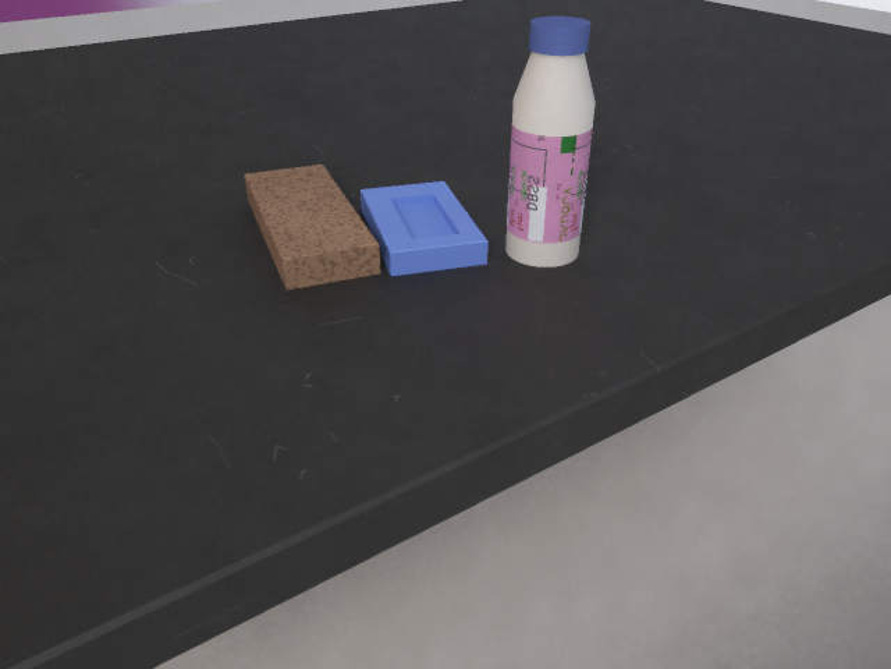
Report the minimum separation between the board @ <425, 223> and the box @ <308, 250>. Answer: 0.5 centimetres
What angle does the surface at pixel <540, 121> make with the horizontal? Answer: 90°
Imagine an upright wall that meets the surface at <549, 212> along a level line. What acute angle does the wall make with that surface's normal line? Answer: 90°
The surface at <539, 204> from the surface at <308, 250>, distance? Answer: 12.7 centimetres
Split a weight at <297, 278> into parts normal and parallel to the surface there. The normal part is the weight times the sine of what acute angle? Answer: 0°
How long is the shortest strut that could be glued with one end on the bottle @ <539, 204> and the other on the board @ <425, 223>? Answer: 1.5 centimetres
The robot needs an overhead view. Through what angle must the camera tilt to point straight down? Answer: 57°
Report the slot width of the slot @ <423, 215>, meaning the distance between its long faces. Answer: 2.8 centimetres
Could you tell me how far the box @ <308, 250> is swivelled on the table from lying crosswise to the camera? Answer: 69°
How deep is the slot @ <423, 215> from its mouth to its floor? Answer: 0.6 centimetres
